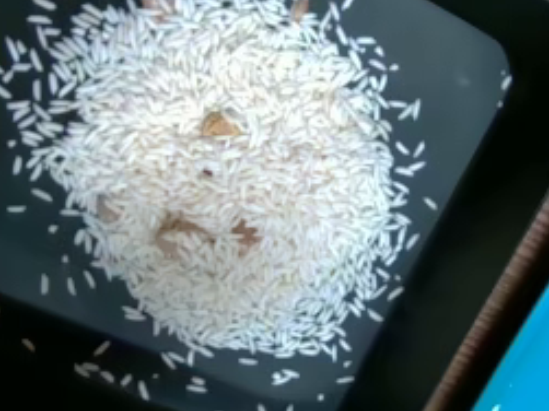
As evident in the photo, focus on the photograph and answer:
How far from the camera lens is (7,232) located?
23.6 centimetres

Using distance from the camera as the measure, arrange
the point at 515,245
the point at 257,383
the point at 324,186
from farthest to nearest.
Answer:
the point at 257,383
the point at 324,186
the point at 515,245

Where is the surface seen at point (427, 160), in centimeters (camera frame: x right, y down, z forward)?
(5.2, -1.5, 24.0)

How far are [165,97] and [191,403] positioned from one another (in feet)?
0.357

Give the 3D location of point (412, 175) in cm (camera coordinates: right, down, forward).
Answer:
(4.7, -1.0, 24.1)

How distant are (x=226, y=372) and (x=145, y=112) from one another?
0.095 meters

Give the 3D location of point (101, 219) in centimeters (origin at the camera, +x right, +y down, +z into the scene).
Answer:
(-5.5, 0.5, 23.5)

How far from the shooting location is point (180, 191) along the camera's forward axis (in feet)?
0.757

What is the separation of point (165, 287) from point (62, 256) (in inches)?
1.36

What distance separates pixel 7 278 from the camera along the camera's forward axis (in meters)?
0.240

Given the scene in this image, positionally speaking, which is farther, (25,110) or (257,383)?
(257,383)

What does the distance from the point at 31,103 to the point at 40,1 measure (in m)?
0.030

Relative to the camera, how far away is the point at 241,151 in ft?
0.751

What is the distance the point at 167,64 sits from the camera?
0.224m

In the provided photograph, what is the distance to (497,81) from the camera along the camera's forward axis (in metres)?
0.236

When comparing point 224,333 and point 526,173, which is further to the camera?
point 224,333

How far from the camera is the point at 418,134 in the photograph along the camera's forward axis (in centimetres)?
23.8

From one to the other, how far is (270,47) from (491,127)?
3.11 inches

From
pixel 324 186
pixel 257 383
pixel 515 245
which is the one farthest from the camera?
pixel 257 383

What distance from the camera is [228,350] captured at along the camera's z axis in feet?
0.825

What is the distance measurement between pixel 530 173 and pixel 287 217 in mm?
79

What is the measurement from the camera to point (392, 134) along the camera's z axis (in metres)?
0.236
